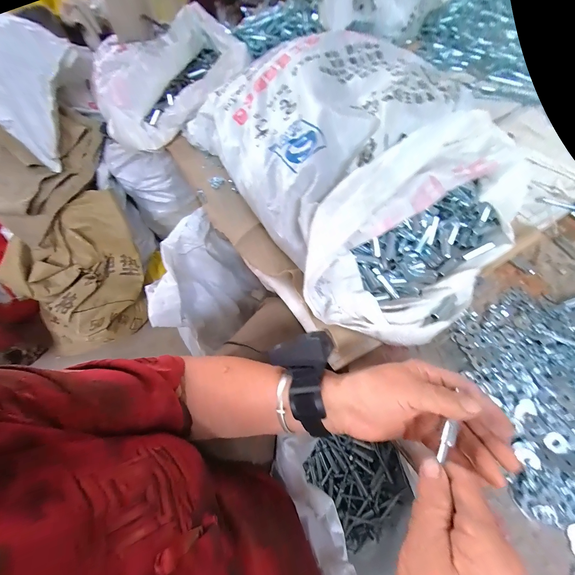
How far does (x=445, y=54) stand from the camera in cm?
76.7

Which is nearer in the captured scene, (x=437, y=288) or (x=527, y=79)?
(x=437, y=288)

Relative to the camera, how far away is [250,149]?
412 mm

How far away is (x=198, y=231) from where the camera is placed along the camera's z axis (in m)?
0.584

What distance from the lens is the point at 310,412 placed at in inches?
10.17

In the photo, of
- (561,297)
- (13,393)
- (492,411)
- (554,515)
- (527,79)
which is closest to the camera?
(13,393)

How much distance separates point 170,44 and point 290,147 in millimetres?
463

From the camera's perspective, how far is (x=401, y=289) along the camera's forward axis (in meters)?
0.372

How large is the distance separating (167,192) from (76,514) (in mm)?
801

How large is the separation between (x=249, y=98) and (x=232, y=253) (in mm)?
330

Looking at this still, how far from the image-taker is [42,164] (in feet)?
2.183

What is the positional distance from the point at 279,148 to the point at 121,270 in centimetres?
68.2

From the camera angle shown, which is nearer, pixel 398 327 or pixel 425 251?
pixel 398 327

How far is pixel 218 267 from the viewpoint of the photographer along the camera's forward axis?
26.58 inches

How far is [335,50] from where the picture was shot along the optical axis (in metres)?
0.432

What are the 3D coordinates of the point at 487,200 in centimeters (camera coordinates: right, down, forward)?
(29.9, -13.0, 38.8)

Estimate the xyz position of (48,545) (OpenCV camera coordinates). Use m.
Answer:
(-0.124, 0.134, 0.135)

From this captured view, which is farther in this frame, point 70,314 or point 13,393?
point 70,314

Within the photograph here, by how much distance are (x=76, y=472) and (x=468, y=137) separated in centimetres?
54.4

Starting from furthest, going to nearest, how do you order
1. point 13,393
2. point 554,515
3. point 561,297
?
point 561,297
point 554,515
point 13,393

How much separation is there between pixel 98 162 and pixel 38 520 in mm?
815

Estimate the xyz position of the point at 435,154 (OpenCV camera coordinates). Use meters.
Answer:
(0.193, -0.172, 0.336)

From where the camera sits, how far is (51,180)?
0.655 meters
